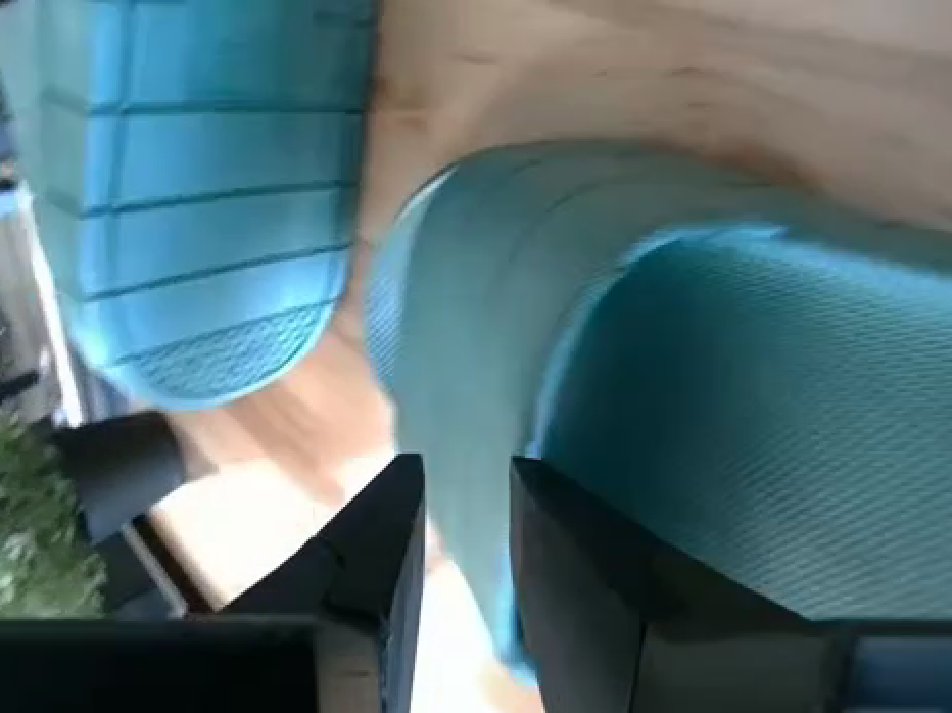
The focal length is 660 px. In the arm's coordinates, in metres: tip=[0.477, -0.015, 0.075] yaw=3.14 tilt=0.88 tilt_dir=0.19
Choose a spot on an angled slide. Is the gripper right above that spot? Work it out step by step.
Angled slide: at (738, 368)
Going straight down, the gripper lands at: (656, 386)
Gap right in the picture: about 0.013 m
Gap up in the picture: about 0.007 m
Picture right, in the arm's axes = (cos(yaw), sin(yaw)) = (cos(3.14), sin(3.14)) = (-1.000, 0.002)
Picture up, in the arm's axes = (-sin(yaw), cos(yaw)) = (-0.002, -1.000)
Move = gap right * picture right + gap up * picture up = 0.013 * (-1.000, 0.002) + 0.007 * (-0.002, -1.000) = (-0.013, -0.007) m
New position = tip + move = (0.477, -0.015) + (-0.013, -0.007) = (0.464, -0.022) m
Length of the move = sqrt((-0.013)^2 + (-0.007)^2) = 0.015 m
Lined up (within 0.02 m)? 0.015 < 0.02, so yes
